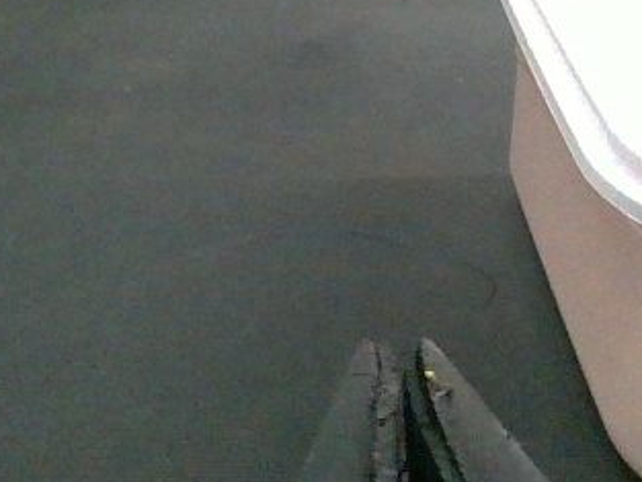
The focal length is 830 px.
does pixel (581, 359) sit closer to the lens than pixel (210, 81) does Yes
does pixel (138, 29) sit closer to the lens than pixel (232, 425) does No
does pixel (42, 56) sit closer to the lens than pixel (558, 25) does No
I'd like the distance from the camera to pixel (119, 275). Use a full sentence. The camera sees pixel (119, 275) at a depth of 46.2 cm.
